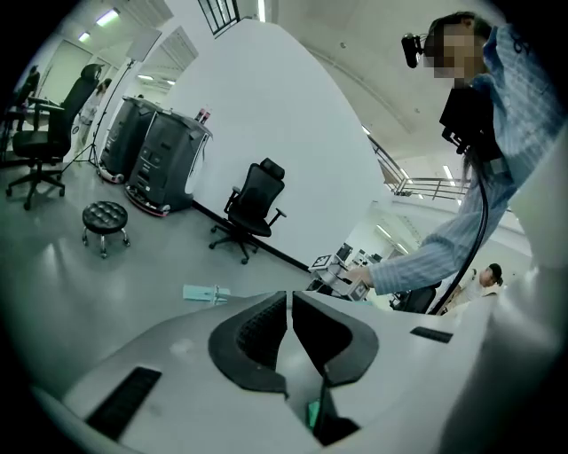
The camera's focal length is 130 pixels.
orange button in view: false
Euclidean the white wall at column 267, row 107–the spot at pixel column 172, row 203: 5.7 feet
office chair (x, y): column 256, row 199
